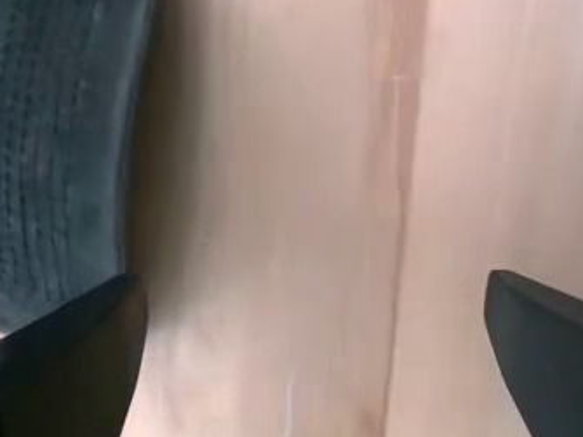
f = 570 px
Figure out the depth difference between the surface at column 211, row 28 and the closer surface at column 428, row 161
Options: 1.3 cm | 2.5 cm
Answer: 2.5 cm
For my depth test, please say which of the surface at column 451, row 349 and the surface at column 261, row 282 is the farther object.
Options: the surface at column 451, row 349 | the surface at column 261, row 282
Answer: the surface at column 261, row 282
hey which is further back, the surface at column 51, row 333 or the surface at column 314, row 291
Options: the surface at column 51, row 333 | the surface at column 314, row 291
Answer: the surface at column 314, row 291
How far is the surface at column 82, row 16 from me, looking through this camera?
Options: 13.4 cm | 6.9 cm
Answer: 13.4 cm
